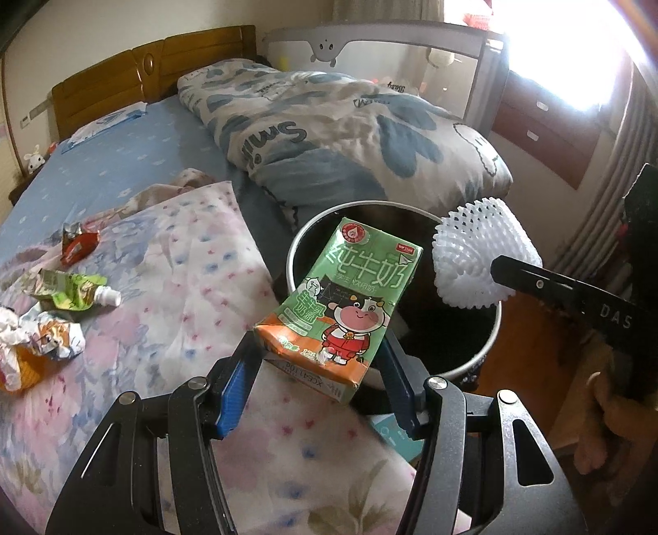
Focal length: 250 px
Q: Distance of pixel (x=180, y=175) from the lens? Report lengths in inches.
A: 15.8 inches.
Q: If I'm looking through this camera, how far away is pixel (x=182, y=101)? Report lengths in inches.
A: 42.8 inches.
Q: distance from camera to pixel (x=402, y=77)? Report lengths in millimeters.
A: 711 millimeters.
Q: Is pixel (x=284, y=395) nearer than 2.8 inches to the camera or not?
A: No.
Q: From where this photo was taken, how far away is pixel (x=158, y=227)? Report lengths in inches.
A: 10.4 inches.
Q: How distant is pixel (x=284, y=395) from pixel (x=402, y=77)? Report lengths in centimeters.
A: 104.1 centimeters.
